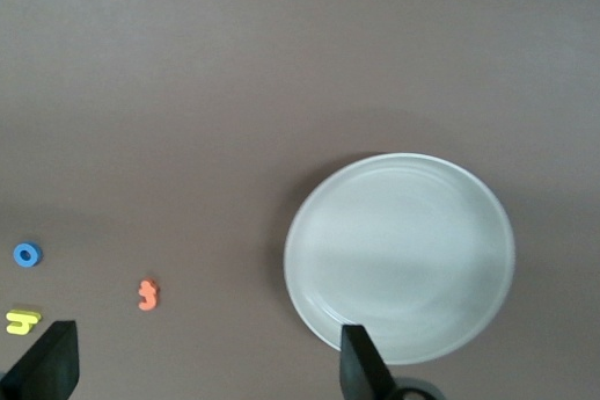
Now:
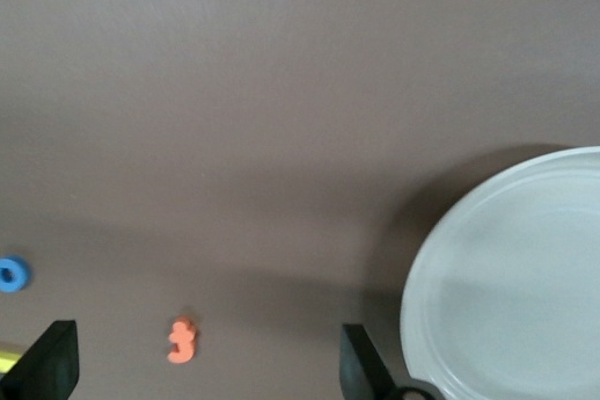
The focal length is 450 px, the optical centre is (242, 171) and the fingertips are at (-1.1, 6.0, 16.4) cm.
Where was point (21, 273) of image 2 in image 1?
[35, 253]
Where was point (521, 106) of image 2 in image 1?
[359, 127]
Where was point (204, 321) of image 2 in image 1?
[162, 280]
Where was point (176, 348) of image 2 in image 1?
[144, 300]
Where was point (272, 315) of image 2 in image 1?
[208, 273]
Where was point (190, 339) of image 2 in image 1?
[153, 292]
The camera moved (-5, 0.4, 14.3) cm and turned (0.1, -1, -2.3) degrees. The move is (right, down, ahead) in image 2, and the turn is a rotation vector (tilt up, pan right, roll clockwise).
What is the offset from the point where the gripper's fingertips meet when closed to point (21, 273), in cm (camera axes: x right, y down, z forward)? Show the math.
Match in image 1: (35, 253)
Lens distortion: small
Corrected for the turn = (35, 253) rotated by (-0.1, 1, 2.3) degrees = (41, 245)
Disparity in y = 245 - 273 = -28 px
Pixels from centre = 245 - 171 = 74 px
Depth = (focal length * move down - pixels from centre * move ahead) / disparity = (450 * 0.4 - 74 * 14.3) / (-28) = (180 - 1058.2) / (-28) = -878.2 / (-28) = 31.4 cm
Right of the camera ≈ -15.6 cm
Down from the camera ≈ 7.2 cm
Offset = (right, down, depth) - fingertips = (-15.6, 7.2, 31.4) - (-1.1, 6.0, 16.4) = (-14.5, 1.2, 15.0) cm
If I closed now, would that point be between the fingertips? no
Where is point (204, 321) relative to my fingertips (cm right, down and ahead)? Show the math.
Match in image 1: (162, 280)
Lens distortion: small
Corrected for the turn = (162, 280) rotated by (-0.1, 1, 2.3) degrees = (166, 277)
Disparity in y = 277 - 321 = -44 px
Pixels from centre = 277 - 171 = 106 px
Depth = (focal length * move down - pixels from centre * move ahead) / disparity = (450 * 0.4 - 106 * 14.3) / (-44) = (180 - 1515.8) / (-44) = -1335.8 / (-44) = 30.4 cm
Right of the camera = (x - centre x) * depth / focal length = (204 - 242) * 30.4 / 450 = -2.6 cm
Down from the camera = (y - centre y) * depth / focal length = (321 - 171) * 30.4 / 450 = 10.1 cm
Offset = (right, down, depth) - fingertips = (-2.6, 10.1, 30.4) - (-1.1, 6.0, 16.4) = (-1.5, 4.1, 14.0) cm
If I closed now, would that point be between the fingertips? no
